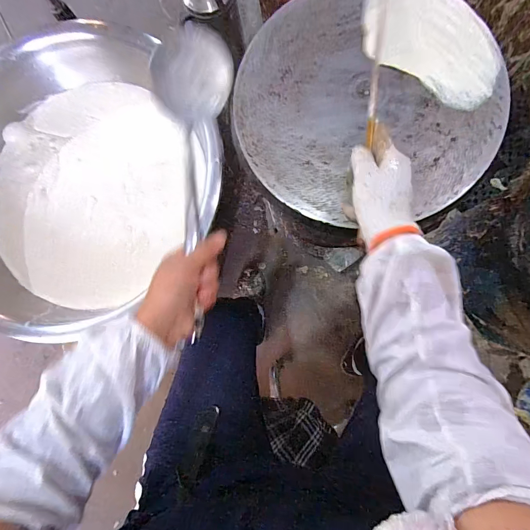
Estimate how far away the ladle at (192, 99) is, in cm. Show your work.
Edge pixels: (192, 22), (192, 252)
Physical span ≈ 28.0 cm
Span in the image = 252 - 22 = 230 px
Focal length ≈ 330 px
Distance from the camera = focal length * physical span / span in the image = 330 * 28.0 / 230 = 40.2 cm
